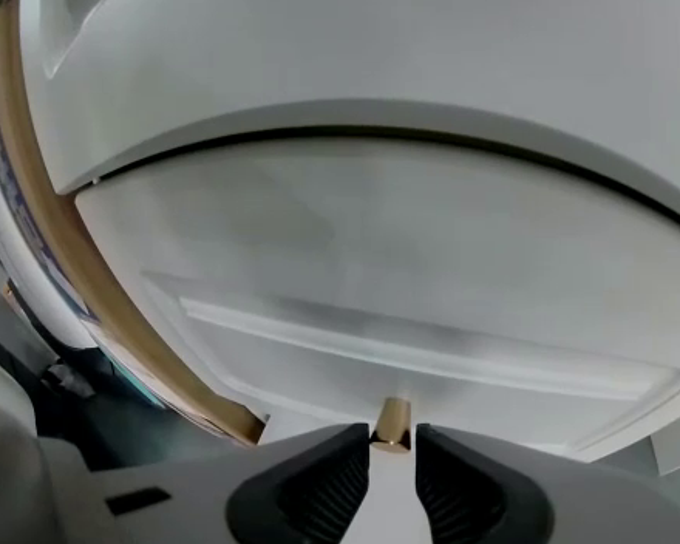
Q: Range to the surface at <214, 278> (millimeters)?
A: 110 millimeters
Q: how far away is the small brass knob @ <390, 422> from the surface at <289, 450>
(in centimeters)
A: 5.4 centimeters
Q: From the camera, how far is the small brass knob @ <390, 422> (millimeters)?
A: 99 millimeters
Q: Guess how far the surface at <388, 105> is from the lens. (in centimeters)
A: 3.5 centimeters
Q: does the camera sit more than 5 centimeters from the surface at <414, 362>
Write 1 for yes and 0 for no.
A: 1
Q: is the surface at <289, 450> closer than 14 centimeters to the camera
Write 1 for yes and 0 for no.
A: 1
